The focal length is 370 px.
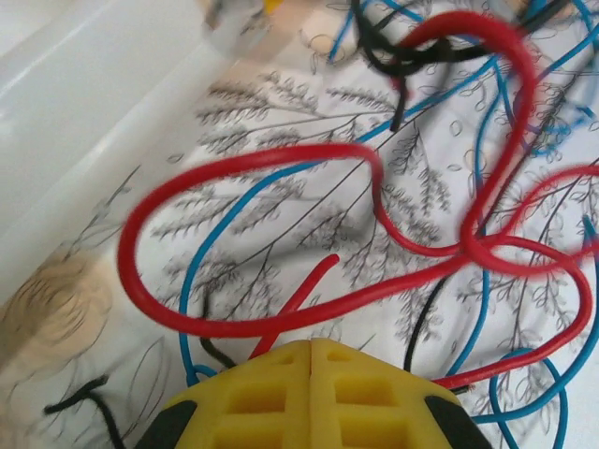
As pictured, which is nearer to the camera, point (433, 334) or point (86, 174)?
point (86, 174)

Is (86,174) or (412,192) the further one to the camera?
(412,192)

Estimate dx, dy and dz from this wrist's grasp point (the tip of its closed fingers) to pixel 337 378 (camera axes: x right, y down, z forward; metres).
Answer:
(0.005, -0.004, -0.022)

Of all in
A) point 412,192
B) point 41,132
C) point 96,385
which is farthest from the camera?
point 412,192

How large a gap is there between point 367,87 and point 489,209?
60mm

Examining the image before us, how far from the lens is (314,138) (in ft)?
0.40

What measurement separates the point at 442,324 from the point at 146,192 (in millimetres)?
97

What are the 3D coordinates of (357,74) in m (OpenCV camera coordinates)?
(0.020, -0.055, 0.132)

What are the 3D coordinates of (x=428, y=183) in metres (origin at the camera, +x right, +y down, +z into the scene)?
(0.043, -0.014, 0.124)

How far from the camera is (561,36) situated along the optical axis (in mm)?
156

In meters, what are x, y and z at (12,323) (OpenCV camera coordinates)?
(-0.074, 0.025, 0.092)

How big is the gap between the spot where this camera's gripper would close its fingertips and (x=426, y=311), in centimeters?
4.0

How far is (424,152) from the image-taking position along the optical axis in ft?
0.42

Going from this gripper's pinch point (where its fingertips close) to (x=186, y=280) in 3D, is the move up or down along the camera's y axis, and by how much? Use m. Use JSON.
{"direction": "up", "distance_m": 0.019}

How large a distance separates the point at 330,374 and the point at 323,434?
0.71 inches

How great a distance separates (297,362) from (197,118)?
8.1 centimetres

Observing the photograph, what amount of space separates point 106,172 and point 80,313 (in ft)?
0.16

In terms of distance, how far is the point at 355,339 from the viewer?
4.12 inches

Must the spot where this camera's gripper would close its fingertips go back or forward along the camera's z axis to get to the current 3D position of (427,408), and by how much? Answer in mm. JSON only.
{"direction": "back", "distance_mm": 34}

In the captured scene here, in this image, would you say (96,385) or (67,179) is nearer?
(67,179)

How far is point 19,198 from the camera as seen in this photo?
61 mm

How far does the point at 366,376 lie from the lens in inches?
2.82

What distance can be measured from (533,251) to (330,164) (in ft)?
0.25

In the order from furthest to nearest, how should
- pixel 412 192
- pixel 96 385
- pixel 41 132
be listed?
1. pixel 412 192
2. pixel 96 385
3. pixel 41 132

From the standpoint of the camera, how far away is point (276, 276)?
10.6cm

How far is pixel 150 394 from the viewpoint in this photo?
0.09m

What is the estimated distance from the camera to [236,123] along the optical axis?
11.8 cm
